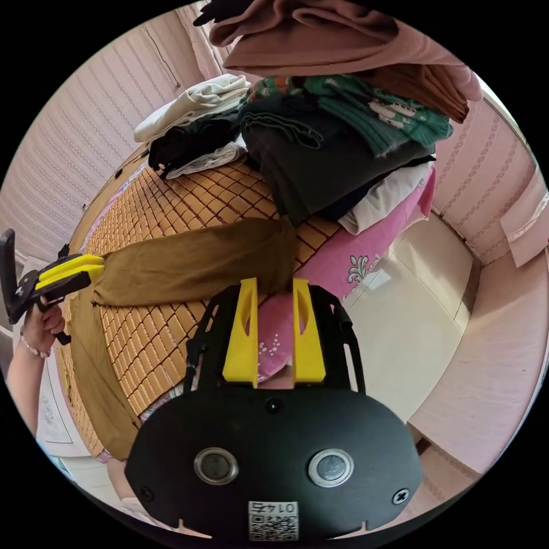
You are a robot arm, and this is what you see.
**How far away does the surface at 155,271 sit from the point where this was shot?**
~26.6 cm

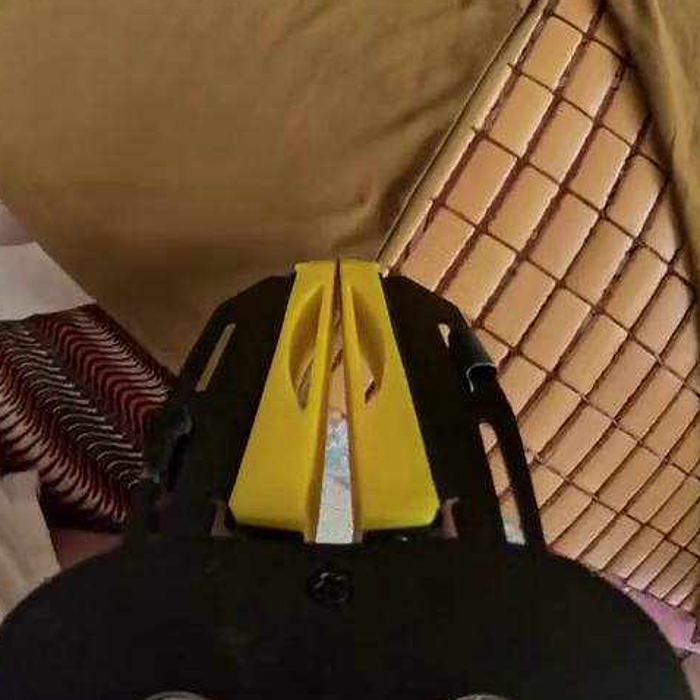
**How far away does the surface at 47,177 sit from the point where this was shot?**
~23.1 cm

